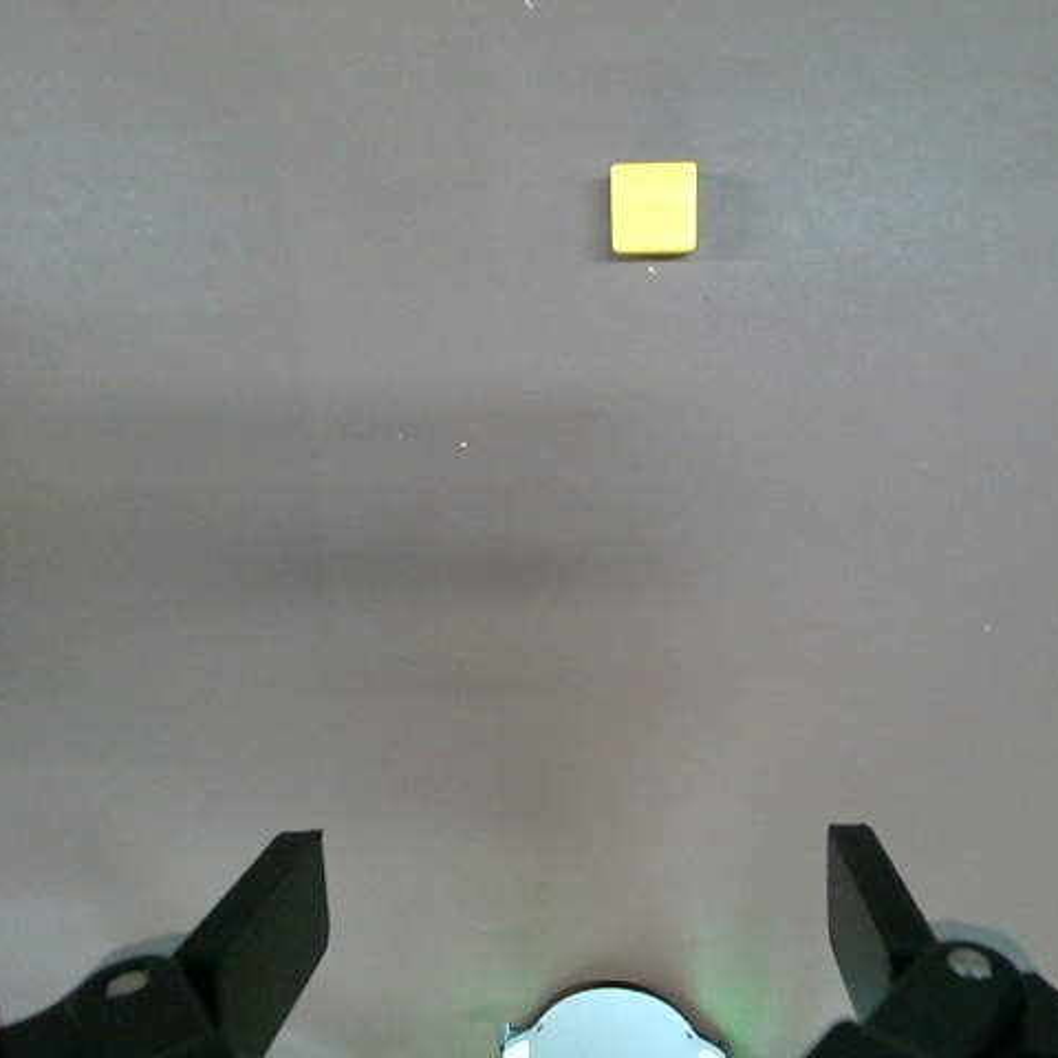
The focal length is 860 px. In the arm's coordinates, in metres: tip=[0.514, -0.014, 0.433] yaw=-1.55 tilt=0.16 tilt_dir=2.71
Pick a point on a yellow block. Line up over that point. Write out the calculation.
Yellow block: pixel (651, 192)
Going straight down, the gripper lands at: (655, 456)
Error right in the image ≈ 0.000 m
Error up in the image ≈ 0.164 m
Image right, in the arm's axes = (cos(yaw), sin(yaw)) = (cos(-1.55), sin(-1.55)) = (0.021, -1.000)
Image up, in the arm's axes = (-sin(yaw), cos(yaw)) = (1.000, 0.021)
Move = error right · image right + error up · image up = 0.000 · (0.021, -1.000) + 0.164 · (1.000, 0.021) = (0.164, 0.003) m
Target = tip + move = (0.514, -0.014) + (0.164, 0.003) = (0.678, -0.011) m
Distance to move = √(0.164² + 0.003²) = 0.164 m
Lined up already (within 0.02 m)? 0.164 ≥ 0.02, so no
